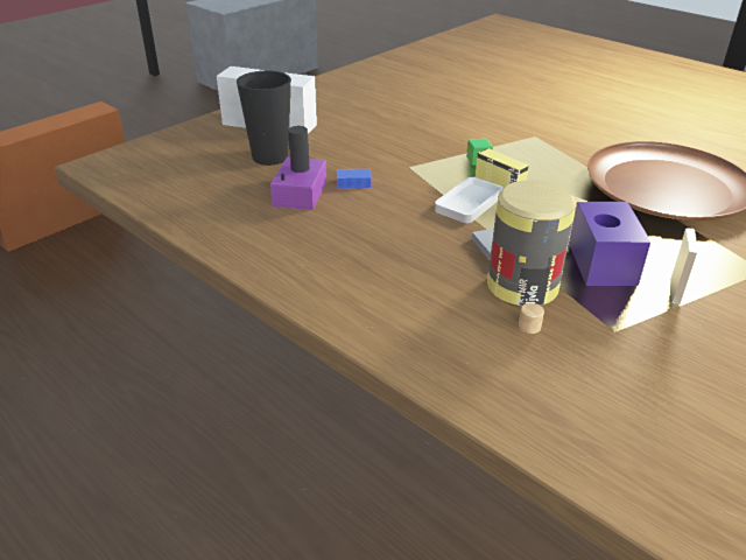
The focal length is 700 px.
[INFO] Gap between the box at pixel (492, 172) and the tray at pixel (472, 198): 9 mm
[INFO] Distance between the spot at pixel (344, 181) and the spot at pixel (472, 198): 166 mm
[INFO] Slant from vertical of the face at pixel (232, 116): 0°
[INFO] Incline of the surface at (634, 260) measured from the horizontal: 90°
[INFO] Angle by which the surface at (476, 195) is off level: 0°
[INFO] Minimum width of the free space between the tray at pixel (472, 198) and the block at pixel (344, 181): 97 mm
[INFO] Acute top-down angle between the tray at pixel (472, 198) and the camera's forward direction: 37°
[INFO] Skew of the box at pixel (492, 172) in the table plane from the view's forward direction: 44°
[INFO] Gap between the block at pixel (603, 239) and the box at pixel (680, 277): 32 mm
